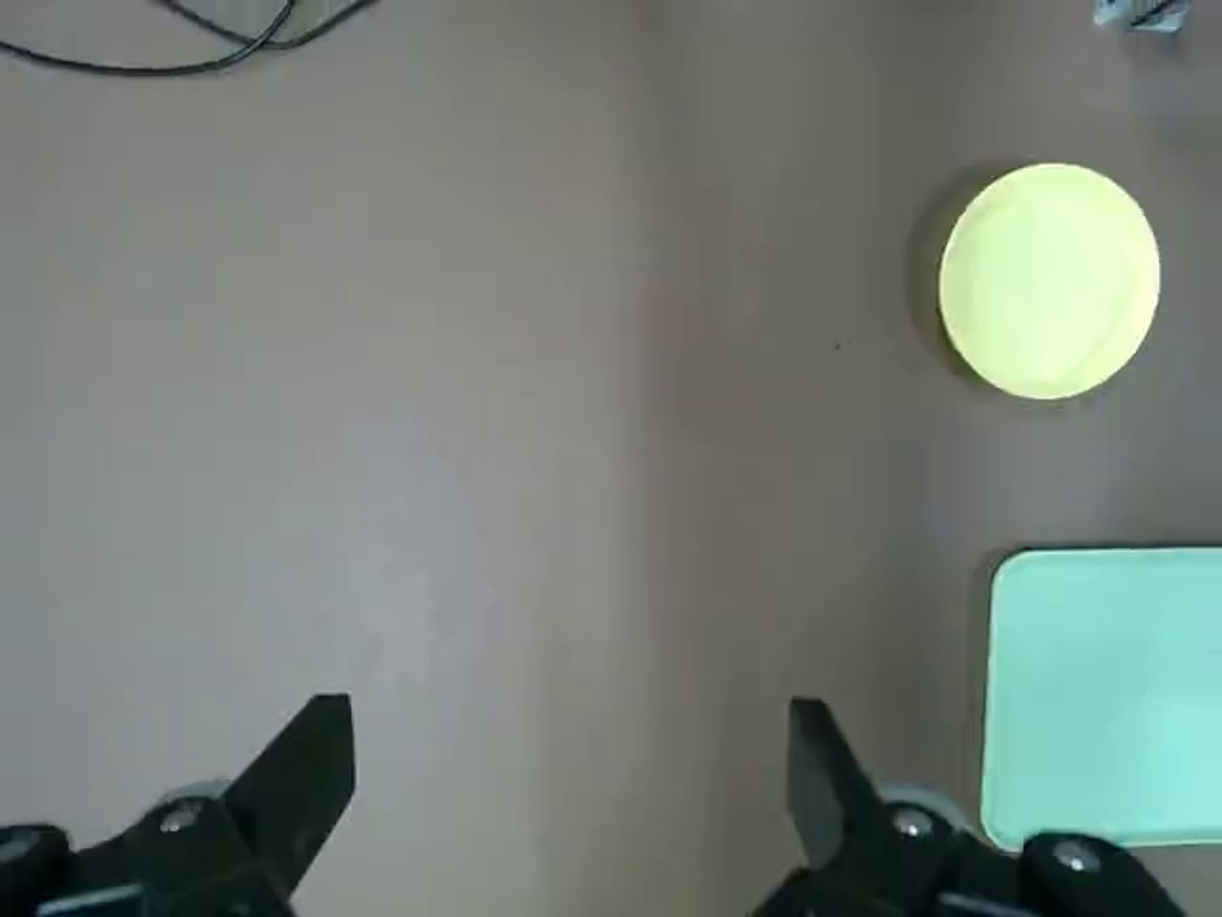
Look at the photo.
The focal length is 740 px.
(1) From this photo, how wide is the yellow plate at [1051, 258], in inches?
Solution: 7.2 in.
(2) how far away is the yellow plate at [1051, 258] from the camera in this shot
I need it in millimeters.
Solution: 603 mm.
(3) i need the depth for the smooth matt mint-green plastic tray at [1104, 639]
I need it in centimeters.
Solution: 63.8 cm.
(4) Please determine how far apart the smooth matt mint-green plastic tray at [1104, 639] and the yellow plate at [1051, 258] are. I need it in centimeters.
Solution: 32.9 cm.
